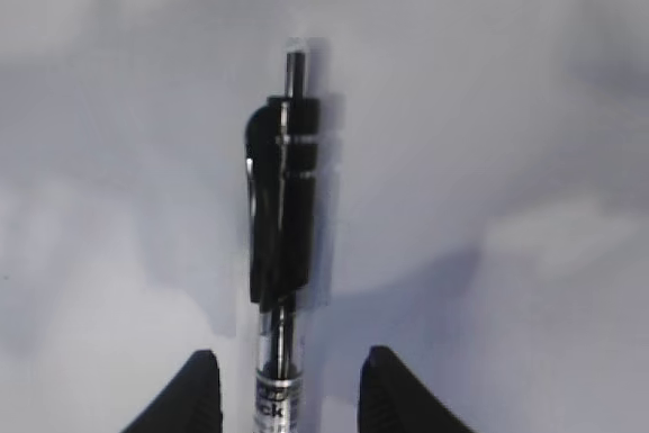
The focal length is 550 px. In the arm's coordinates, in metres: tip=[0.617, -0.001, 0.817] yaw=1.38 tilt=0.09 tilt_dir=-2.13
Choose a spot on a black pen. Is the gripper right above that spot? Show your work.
Black pen: pixel (285, 225)
Going straight down, the gripper lands at: (290, 336)
Offset right in the image ≈ -0.001 m
Offset up in the image ≈ 0.027 m
Image right, in the arm's axes = (cos(yaw), sin(yaw)) = (cos(1.38), sin(1.38)) = (0.190, 0.982)
Image up, in the arm's axes = (-sin(yaw), cos(yaw)) = (-0.982, 0.190)
Move = offset right · image right + offset up · image up = -0.001 · (0.190, 0.982) + 0.027 · (-0.982, 0.190) = (-0.027, 0.004) m
Goal = tip + move = (0.617, -0.001) + (-0.027, 0.004) = (0.590, 0.003) m
Length of the move = √((-0.027)² + 0.004²) = 0.027 m
Lined up (within 0.02 m)? 0.027 ≥ 0.02, so no
